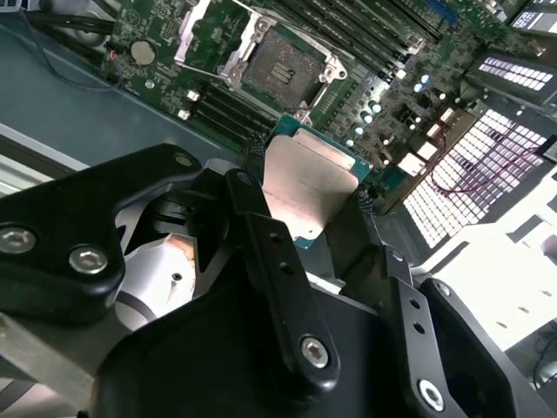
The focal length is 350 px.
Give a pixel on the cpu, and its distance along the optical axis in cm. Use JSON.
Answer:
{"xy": [309, 186], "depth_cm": 14.8}

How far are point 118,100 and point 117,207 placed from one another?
27.5 cm

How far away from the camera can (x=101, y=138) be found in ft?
0.898

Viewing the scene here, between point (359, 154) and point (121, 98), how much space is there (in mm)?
236

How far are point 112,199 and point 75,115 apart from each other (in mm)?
241

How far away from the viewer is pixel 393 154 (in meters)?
0.352

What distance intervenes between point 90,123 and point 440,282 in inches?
10.95

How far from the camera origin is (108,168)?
8.8 centimetres

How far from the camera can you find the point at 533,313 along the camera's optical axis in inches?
20.19

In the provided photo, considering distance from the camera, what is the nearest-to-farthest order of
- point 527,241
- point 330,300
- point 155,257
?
point 330,300 → point 155,257 → point 527,241

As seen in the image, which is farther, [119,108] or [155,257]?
[155,257]

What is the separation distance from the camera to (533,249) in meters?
0.443

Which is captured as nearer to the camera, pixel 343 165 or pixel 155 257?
pixel 343 165

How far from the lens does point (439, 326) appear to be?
10.1 cm

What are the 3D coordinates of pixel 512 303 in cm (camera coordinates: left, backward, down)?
(-34.7, -50.3, 14.2)

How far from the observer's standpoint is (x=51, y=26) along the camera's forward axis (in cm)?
30.3

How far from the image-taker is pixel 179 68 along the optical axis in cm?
31.1

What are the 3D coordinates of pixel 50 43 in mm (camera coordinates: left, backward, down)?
(203, -307, -148)
